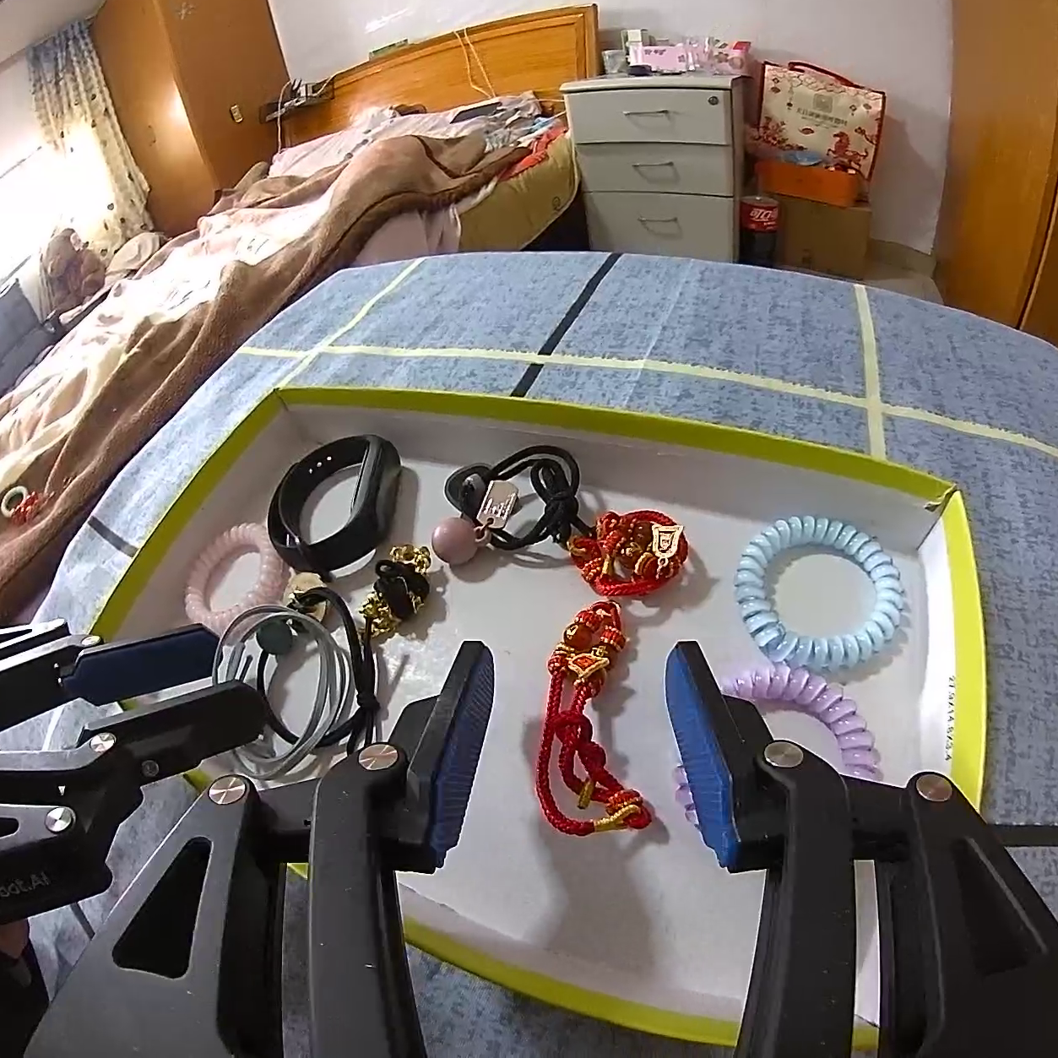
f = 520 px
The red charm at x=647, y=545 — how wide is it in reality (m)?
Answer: roughly 0.031 m
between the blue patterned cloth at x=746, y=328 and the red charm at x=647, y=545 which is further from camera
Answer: the blue patterned cloth
